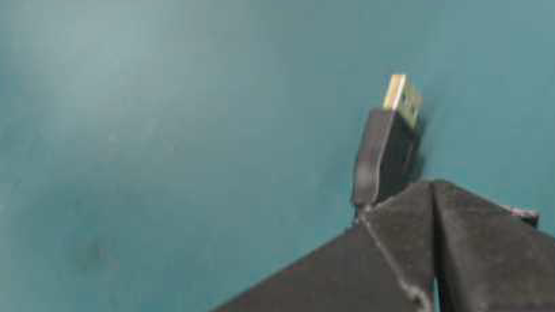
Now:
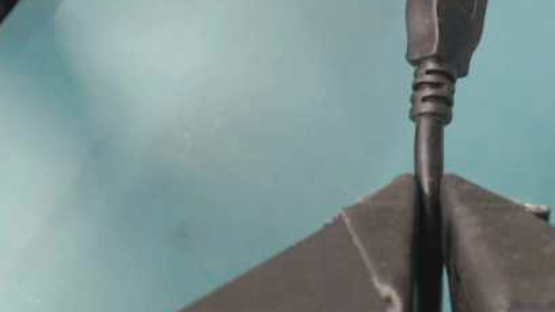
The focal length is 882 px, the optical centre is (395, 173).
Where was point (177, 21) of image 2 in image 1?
[113, 4]
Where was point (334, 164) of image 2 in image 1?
[277, 190]
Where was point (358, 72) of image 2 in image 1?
[316, 87]
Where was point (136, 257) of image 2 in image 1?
[29, 276]
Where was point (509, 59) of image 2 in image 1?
[486, 91]
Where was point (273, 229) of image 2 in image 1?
[197, 260]
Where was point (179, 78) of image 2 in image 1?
[108, 69]
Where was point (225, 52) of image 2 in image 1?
[166, 46]
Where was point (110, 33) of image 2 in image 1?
[33, 8]
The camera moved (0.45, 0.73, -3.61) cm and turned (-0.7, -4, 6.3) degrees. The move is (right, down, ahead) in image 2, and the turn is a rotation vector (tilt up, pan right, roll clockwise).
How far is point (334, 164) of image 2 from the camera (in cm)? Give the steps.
Match in image 1: (277, 190)
Lens distortion: small
Corrected for the turn = (277, 190) rotated by (0.7, 4, -6.3) degrees = (341, 189)
Shift in y = 189 − 164 = 25 px
Pixels from centre = 189 − 173 = 16 px
Depth = (focal length × move down − pixels from centre × move ahead) / shift = (882 × 0.73 − 16 × (-3.61)) / 25 = (643.86 − (-57.76)) / 25 = 701.62 / 25 = 28.1 cm
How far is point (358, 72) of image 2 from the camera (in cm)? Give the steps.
Match in image 1: (316, 87)
Lens distortion: small
Corrected for the turn = (316, 87) rotated by (0.7, 4, -6.3) degrees = (368, 82)
Shift in x = 368 − 358 = 10 px
Pixels from centre = 368 − 395 = -27 px
Depth = (focal length × move right − pixels from centre × move ahead) / shift = (882 × 0.45 − (-27) × (-3.61)) / 10 = (396.9 − 97.47) / 10 = 299.43 / 10 = 29.9 cm
